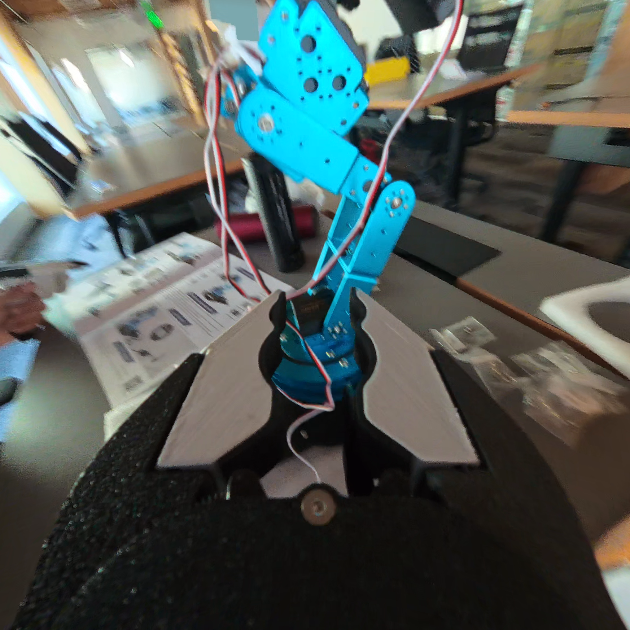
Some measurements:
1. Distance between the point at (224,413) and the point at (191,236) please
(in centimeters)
72.2
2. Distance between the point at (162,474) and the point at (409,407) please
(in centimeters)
5.8
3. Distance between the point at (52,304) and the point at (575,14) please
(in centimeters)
461.1
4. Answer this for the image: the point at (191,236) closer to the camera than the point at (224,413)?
No.
